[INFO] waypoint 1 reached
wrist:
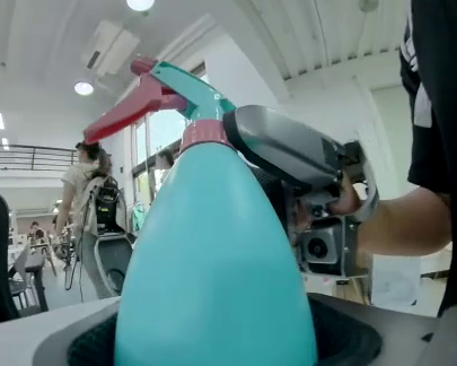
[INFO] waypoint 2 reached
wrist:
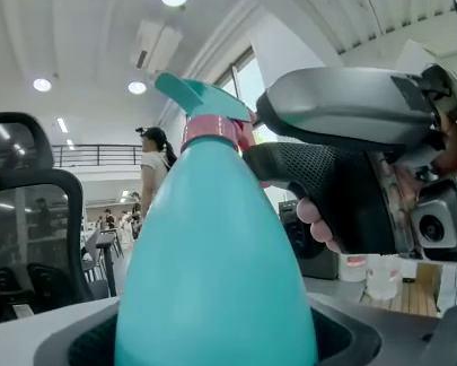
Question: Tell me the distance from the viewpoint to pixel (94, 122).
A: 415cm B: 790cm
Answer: A

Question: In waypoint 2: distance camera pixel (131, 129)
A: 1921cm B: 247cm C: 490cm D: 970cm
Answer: C

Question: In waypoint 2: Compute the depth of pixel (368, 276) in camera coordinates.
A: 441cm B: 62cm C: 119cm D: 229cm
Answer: C

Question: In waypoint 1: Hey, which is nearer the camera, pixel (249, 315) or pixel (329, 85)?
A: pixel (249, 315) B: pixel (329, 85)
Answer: A

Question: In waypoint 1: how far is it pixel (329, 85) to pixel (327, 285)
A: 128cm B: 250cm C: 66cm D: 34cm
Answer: B

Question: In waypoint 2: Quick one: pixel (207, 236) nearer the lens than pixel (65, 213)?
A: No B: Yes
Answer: B

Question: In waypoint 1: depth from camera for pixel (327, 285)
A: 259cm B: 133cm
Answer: B

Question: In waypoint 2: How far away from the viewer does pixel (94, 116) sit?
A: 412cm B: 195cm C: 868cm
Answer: A

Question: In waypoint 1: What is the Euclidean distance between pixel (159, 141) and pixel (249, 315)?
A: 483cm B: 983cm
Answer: A

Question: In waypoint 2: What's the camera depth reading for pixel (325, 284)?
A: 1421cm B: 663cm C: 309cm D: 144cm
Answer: D

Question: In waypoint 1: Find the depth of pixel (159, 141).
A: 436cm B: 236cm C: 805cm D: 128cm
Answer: A

